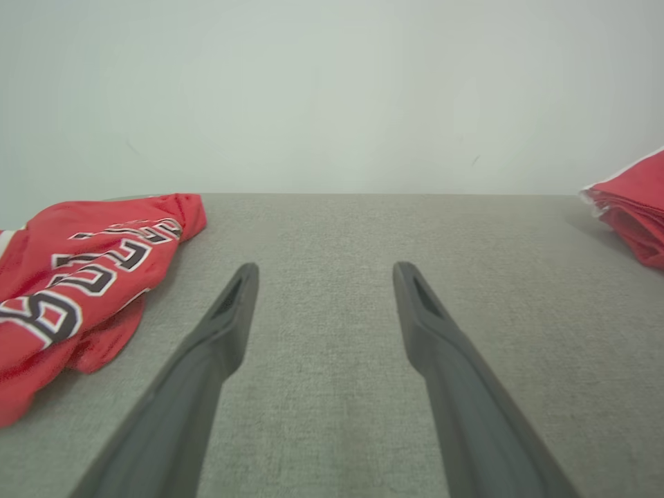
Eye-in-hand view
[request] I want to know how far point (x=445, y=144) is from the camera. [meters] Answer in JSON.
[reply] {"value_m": 0.564}
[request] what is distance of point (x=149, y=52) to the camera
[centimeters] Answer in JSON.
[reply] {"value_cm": 48.1}
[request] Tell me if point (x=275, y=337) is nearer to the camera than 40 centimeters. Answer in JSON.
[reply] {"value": true}
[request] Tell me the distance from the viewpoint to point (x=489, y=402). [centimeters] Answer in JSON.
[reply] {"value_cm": 6.5}
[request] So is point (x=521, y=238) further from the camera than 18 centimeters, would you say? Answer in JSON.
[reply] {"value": true}
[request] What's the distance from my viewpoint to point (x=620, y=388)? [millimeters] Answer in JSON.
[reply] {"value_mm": 192}
